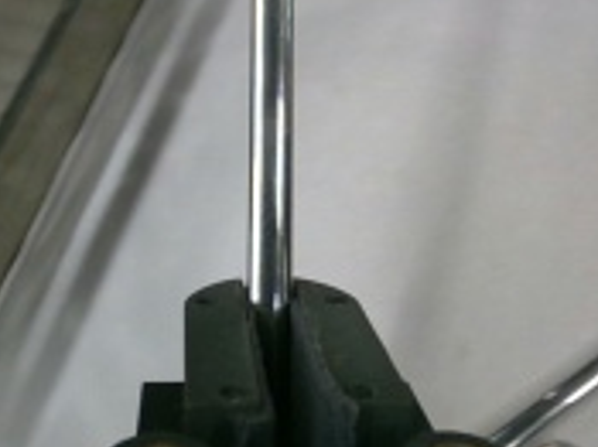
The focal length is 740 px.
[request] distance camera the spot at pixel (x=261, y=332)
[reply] about 10.1 cm
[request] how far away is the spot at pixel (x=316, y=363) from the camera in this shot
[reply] about 8.6 cm
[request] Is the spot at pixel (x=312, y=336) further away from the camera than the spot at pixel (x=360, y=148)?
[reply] no
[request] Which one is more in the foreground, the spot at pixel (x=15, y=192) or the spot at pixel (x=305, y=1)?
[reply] the spot at pixel (x=15, y=192)
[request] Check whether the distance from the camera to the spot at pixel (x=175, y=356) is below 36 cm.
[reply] yes
